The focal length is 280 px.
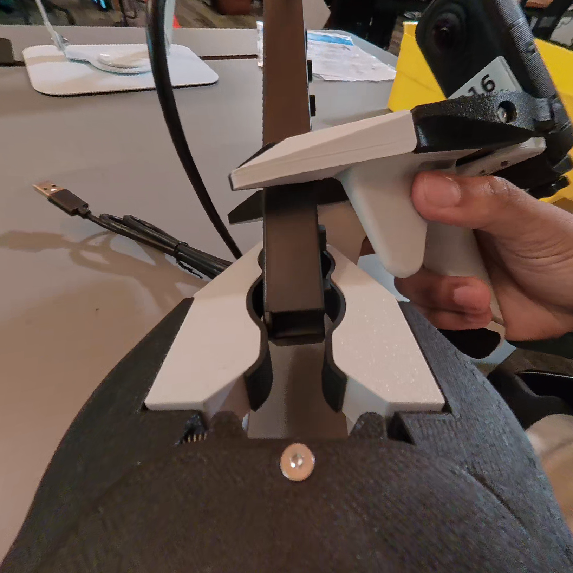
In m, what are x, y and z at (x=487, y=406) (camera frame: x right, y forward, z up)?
(0.045, 0.062, -0.027)

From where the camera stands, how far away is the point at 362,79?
482 millimetres

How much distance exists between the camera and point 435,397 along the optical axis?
65 millimetres

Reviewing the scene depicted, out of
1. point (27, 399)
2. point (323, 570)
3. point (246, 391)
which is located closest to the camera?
point (323, 570)

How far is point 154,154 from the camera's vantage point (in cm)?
28.9

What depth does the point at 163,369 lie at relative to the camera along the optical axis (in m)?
0.07

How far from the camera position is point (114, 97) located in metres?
0.35

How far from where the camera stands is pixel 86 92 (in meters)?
0.34

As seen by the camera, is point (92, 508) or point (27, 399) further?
point (27, 399)

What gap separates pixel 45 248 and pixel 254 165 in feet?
0.66

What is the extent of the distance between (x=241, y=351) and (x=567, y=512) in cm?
22.7

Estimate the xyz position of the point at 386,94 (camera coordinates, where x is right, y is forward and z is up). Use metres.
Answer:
(0.173, 0.457, 0.331)

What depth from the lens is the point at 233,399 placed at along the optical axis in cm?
6.9

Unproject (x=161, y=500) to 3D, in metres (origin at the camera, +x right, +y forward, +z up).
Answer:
(-0.020, 0.049, -0.034)

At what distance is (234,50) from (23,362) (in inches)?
22.77

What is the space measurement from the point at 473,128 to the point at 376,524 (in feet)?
0.39

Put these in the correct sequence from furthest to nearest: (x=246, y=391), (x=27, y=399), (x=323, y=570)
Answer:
(x=27, y=399)
(x=246, y=391)
(x=323, y=570)

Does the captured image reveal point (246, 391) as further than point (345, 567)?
Yes

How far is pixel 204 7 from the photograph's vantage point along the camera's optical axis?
3.37 meters

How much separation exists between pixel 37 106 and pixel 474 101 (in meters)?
0.43

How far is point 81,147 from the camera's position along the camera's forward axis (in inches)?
11.16

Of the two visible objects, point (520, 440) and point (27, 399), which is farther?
point (27, 399)

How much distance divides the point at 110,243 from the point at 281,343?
179 millimetres
